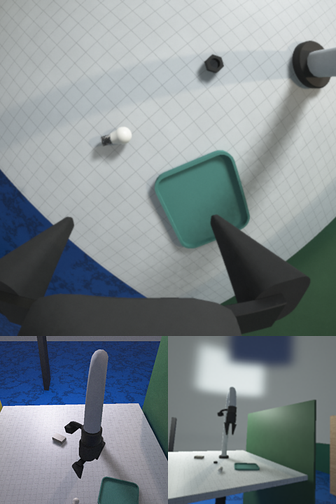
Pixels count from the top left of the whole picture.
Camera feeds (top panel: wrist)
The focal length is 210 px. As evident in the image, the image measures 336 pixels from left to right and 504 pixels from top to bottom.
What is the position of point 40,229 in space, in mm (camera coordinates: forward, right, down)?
(1220, -854, 416)

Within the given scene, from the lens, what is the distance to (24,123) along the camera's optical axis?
31.7cm

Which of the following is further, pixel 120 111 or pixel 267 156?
pixel 267 156

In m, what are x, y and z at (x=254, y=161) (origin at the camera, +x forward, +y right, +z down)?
(0.362, 0.155, -0.012)

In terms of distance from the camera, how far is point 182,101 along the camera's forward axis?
325 millimetres

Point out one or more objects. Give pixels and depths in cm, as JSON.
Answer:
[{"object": "tray", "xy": [202, 197], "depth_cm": 37.4}, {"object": "bulb", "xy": [117, 136], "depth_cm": 31.1}, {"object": "nut", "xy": [219, 64], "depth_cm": 30.0}]

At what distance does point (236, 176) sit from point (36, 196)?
37.8cm

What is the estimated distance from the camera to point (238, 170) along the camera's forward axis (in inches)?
14.38

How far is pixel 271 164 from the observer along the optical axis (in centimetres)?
36.5

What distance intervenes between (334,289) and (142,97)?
56.4cm

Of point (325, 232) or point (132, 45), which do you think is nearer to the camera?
point (132, 45)

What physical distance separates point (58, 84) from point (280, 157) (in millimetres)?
411

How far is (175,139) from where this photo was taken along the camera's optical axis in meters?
0.34

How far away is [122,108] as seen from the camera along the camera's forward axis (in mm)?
323

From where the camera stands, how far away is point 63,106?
0.31 meters

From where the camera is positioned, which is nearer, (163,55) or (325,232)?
(163,55)

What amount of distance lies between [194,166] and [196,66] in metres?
0.16

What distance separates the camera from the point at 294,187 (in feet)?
1.26
